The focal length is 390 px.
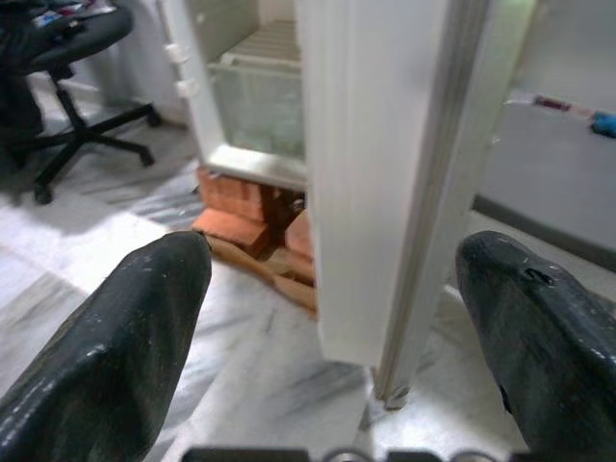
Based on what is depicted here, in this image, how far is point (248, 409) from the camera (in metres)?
0.790

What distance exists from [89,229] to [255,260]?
566 mm

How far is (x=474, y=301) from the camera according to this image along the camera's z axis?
9.2 centimetres

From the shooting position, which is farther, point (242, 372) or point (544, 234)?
point (242, 372)

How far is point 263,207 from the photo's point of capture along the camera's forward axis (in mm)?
1028

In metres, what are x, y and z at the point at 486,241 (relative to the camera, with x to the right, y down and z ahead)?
(0.042, 0.003, 0.092)

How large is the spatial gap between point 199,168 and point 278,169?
0.226 metres

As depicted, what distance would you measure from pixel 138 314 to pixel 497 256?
2.82 inches

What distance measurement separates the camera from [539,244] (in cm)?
54.5

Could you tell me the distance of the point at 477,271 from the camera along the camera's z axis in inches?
3.50

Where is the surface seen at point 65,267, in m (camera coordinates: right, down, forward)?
(-0.677, 0.105, 1.079)

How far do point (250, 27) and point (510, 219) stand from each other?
717mm

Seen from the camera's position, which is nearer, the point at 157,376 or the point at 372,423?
the point at 157,376

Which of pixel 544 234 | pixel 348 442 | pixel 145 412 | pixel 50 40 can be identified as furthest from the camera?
pixel 50 40

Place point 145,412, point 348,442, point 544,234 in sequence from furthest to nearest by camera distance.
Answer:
point 348,442
point 544,234
point 145,412

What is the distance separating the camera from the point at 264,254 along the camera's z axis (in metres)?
1.043

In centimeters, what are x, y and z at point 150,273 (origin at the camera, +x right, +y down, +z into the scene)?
(-2.9, 0.8, 7.2)

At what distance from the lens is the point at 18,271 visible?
1077 mm

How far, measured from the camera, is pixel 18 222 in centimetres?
122.7

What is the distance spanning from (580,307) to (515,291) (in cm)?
1.2

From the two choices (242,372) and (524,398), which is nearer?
(524,398)

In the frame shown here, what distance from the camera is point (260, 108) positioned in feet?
2.913

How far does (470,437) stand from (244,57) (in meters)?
0.890
